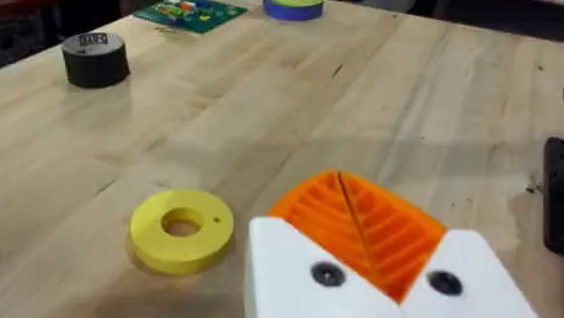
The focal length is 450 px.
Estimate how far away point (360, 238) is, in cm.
13.0
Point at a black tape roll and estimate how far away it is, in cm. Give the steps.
Position in the image: (94, 51)
Edge pixels: (65, 65), (125, 54)
Size in pixels = √((125 − 65)² + (65 − 54)²) = 61 px
True size ≈ 8.0 cm
Depth = focal length × true size / size in pixels = 450 × 8.0 / 61 = 59.0 cm
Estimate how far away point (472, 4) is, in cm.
160.8
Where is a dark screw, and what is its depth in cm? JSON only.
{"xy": [326, 274], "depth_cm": 11.8}
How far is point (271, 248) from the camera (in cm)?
12.3
